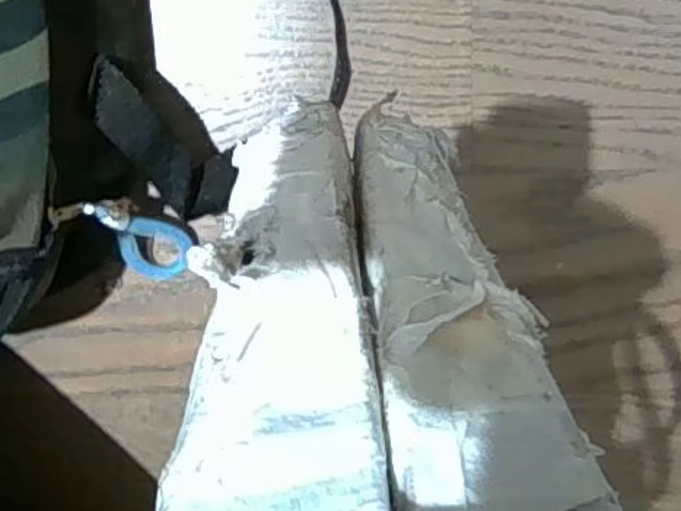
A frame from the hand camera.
> I want to know how far pixel (521, 54) is from the camera. Report lengths in m. No need to be exact.
0.53
> what is distance between pixel (521, 54) and pixel (10, 67)
Report lengths in m. No need to be exact.
0.28
> How far apart are pixel (79, 305) and pixel (627, 19) in real space, point to point, in m? No need to be exact.
0.35
> From where the camera sits, does pixel (10, 67) lie nearer than pixel (82, 323)?
yes
> Range to pixel (627, 19), in m? No need to be exact.
0.53
